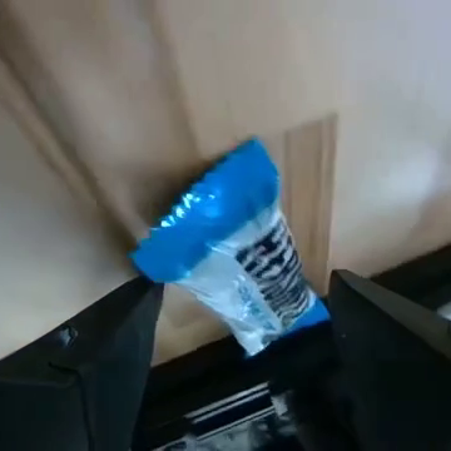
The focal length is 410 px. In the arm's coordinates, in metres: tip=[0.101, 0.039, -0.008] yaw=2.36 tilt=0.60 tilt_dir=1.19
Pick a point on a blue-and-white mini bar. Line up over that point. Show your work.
Blue-and-white mini bar: at (229, 256)
Going straight down, the gripper lands at: (255, 292)
Gap right in the image ≈ -0.008 m
Gap up in the image ≈ 0.022 m
Image right, in the arm's axes = (cos(yaw), sin(yaw)) = (cos(2.36), sin(2.36)) = (-0.710, 0.704)
Image up, in the arm's axes = (-sin(yaw), cos(yaw)) = (-0.704, -0.710)
Move = gap right × image right + gap up × image up = -0.008 × (-0.710, 0.704) + 0.022 × (-0.704, -0.710) = (-0.010, -0.021) m
Goal = tip + move = (0.101, 0.039) + (-0.010, -0.021) = (0.091, 0.018) m
Distance to move = √((-0.010)² + (-0.021)²) = 0.023 m
Lined up before the move (within 0.02 m)? 0.023 ≥ 0.02, so no
